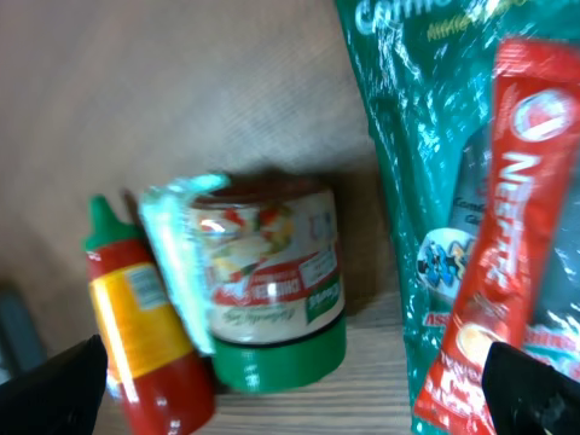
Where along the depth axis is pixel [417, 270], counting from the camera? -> Its depth is about 0.167 meters.
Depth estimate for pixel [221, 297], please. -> Somewhere near 0.164 meters.
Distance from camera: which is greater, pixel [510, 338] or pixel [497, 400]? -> Pixel [510, 338].
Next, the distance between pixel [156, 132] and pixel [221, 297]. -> Just about 0.154 meters.
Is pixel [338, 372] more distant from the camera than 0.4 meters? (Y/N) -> N.
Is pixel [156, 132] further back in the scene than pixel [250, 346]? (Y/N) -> Y.
